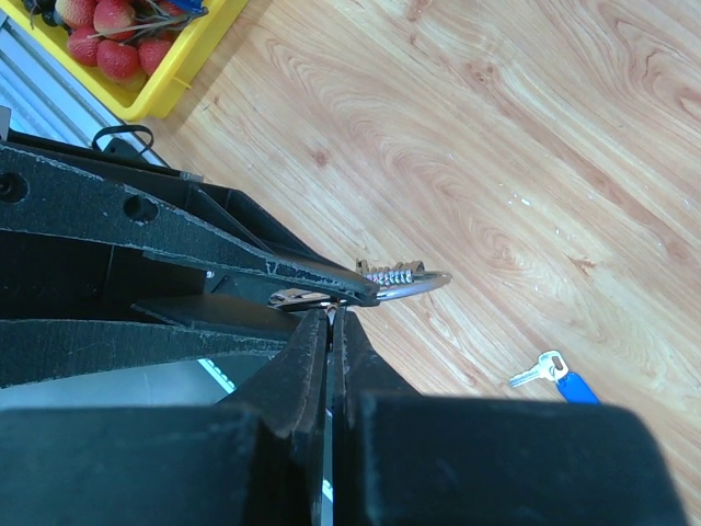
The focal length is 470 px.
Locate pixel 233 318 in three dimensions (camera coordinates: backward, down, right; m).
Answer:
(-0.157, 0.019, -0.039)

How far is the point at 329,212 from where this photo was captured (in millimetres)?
470

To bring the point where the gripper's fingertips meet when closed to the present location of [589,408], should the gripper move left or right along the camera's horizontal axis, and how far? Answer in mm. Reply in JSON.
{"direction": "right", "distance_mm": 30}

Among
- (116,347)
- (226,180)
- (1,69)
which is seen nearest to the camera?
(116,347)

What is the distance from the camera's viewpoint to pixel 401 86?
45.0 cm

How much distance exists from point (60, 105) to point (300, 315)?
0.510 meters

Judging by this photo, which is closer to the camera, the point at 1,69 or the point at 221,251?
the point at 221,251

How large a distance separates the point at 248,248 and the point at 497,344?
35.3 cm

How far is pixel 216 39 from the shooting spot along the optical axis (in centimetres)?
47.2

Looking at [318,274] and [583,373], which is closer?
[318,274]

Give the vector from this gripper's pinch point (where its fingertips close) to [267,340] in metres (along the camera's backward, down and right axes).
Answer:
(-0.004, 0.008, -0.014)

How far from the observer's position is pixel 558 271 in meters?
0.432

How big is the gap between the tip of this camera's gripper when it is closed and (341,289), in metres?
0.015

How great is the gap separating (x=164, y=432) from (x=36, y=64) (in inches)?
25.79

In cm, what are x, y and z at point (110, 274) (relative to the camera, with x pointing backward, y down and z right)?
(-15.1, 0.4, -7.9)

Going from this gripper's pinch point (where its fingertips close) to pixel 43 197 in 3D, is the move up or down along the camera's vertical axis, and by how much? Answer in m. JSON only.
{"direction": "up", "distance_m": 0.034}

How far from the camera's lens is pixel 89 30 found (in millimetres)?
436

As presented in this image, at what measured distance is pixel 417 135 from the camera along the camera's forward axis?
45.0 centimetres

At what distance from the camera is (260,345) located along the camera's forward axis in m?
0.153

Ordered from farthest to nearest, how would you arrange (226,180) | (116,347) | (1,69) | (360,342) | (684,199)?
(1,69) → (226,180) → (684,199) → (116,347) → (360,342)

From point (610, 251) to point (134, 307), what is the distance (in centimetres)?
40.6

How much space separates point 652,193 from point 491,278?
6.00 inches

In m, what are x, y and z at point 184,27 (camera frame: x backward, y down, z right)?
(-0.419, -0.215, -0.152)

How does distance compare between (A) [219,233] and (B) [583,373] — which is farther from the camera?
(B) [583,373]

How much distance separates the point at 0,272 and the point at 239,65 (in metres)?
0.413

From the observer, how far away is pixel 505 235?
0.439 m

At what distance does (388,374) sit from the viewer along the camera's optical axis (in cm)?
9.1
